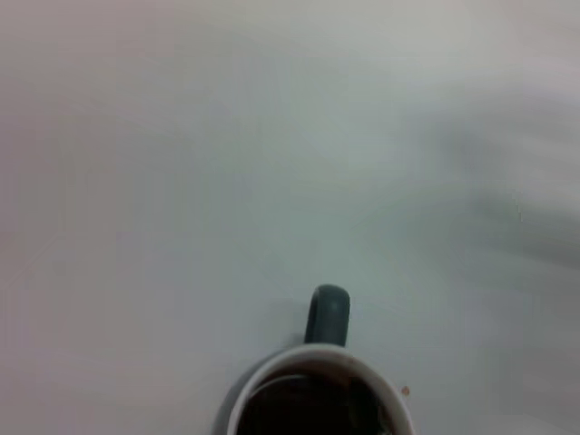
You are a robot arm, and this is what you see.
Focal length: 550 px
Looking at this photo, would you say pixel x=574, y=128 is nearer to the camera than pixel x=411, y=275? Return a boolean.

False

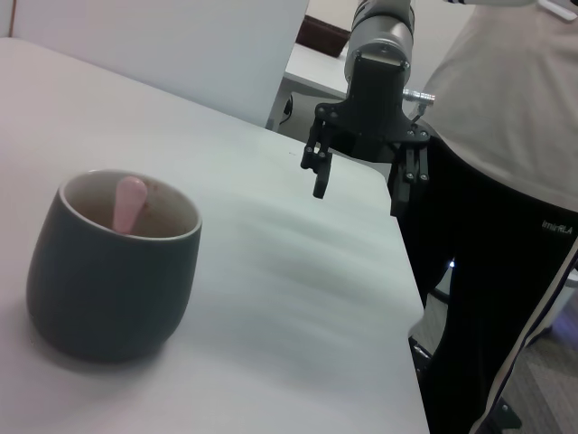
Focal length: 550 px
Looking at this photo, would you say pixel x=246, y=129 is nearer to the camera than pixel x=237, y=377? Return a boolean.

False

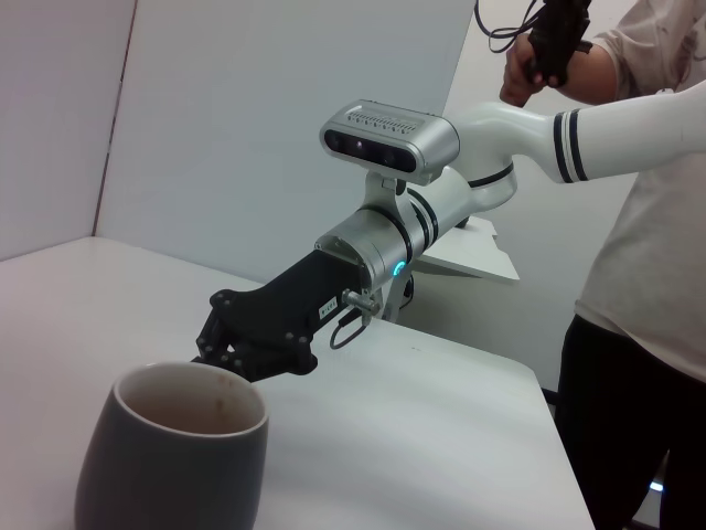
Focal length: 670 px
Looking at this photo, would you say pixel x=105, y=266 is nearer to the camera than pixel x=195, y=457? Return a boolean.

False

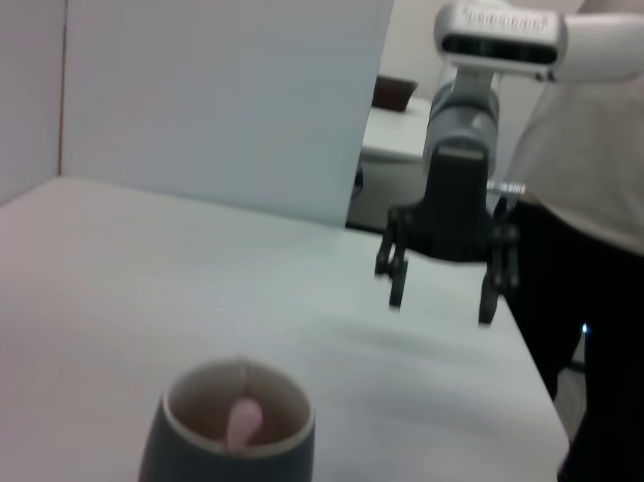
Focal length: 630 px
Looking at this photo, would you say pixel x=325, y=290 is nearer to the camera than pixel x=437, y=248? Return a boolean.

False

